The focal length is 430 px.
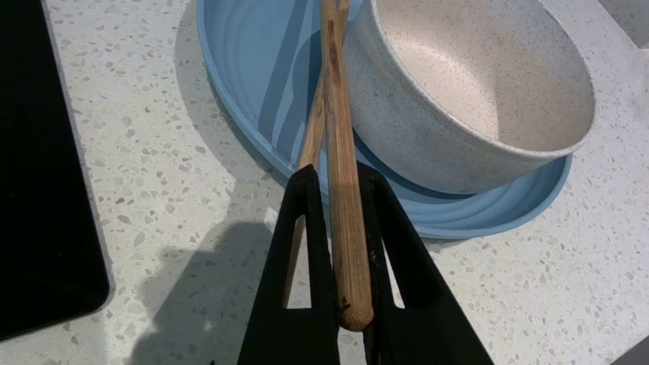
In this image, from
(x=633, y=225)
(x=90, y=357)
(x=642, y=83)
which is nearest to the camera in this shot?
(x=90, y=357)

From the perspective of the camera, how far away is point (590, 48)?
0.350 meters

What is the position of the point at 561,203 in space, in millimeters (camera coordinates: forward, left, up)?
(245, -132, -12)

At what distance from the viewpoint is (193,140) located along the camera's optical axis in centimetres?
18.1

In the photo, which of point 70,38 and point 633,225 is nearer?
point 70,38

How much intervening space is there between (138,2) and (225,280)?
148 mm

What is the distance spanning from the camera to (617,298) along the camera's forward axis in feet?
0.734

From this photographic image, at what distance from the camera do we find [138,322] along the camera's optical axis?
0.456 feet

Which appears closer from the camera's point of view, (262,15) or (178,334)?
(178,334)

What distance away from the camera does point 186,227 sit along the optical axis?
16.2cm

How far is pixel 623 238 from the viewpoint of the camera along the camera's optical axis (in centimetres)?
24.8

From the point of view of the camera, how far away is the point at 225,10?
0.207 metres

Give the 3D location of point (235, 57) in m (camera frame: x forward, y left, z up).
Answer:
(0.205, 0.043, 0.060)

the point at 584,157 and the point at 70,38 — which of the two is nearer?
the point at 70,38

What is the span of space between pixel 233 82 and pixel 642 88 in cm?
32.6

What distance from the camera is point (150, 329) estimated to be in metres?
0.139

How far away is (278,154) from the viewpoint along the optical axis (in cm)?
16.3

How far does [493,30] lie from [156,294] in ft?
0.702

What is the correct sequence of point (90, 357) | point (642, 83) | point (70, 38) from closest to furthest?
point (90, 357) < point (70, 38) < point (642, 83)

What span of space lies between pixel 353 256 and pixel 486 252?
0.444ft

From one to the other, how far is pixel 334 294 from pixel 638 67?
1.280 ft

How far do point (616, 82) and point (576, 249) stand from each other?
0.588 ft

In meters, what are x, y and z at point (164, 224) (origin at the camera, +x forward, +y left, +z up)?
(0.159, 0.061, -0.016)
